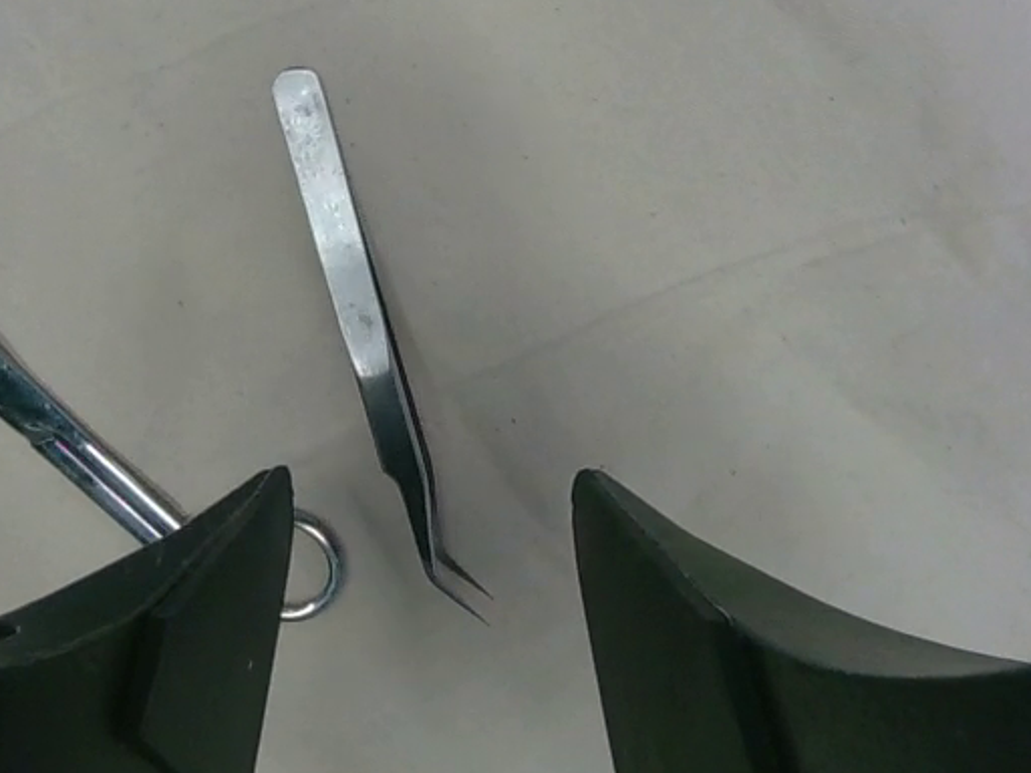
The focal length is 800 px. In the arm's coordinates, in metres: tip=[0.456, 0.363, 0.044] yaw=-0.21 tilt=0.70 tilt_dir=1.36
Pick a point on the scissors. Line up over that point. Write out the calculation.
Scissors: pixel (3, 387)
Where the gripper would land: (432, 454)
Gap right in the picture ~ -0.093 m
Gap up in the picture ~ 0.013 m
Picture right, in the arm's axes = (cos(yaw), sin(yaw)) = (cos(-0.21), sin(-0.21)) = (0.978, -0.208)
Picture up, in the arm's axes = (-sin(yaw), cos(yaw)) = (0.208, 0.978)
Move = gap right * picture right + gap up * picture up = -0.093 * (0.978, -0.208) + 0.013 * (0.208, 0.978) = (-0.088, 0.032) m
New position = tip + move = (0.456, 0.363) + (-0.088, 0.032) = (0.368, 0.395) m
Length of the move = sqrt((-0.088)**2 + 0.032**2) = 0.094 m
Lined up before moving (within 0.02 m)? 0.094 >= 0.02, so no
